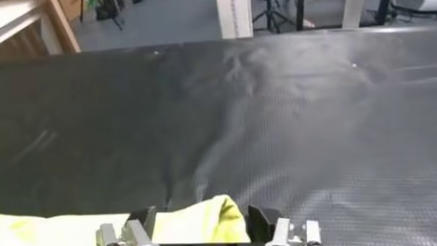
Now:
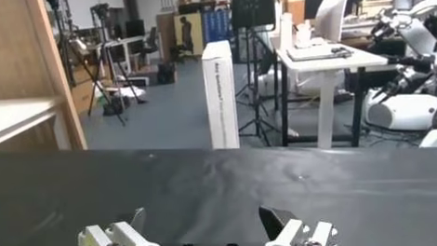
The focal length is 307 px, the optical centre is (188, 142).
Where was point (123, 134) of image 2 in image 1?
[121, 39]
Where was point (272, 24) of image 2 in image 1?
out of view
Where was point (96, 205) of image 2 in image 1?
[95, 118]
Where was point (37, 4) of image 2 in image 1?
out of view
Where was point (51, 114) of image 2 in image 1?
[35, 17]
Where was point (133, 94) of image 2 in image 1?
out of view
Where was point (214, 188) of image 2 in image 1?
[241, 87]
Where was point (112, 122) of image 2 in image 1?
[107, 27]
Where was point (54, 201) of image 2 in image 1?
[44, 117]
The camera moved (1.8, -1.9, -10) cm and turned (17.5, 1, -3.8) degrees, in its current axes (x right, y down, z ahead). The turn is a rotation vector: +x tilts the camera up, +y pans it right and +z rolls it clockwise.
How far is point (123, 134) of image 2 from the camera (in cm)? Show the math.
Match in image 1: (121, 39)
Lens distortion: small
Without the rotation = (121, 39) rotated by (-17.5, -1, 3.8) degrees = (123, 132)
Disparity in y = 132 - 134 = -2 px, too small to triangulate
Estimated depth ≈ 317.8 cm
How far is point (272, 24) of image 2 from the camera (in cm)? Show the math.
Match in image 1: out of view, so can't triangulate
Estimated depth ≈ 196.6 cm
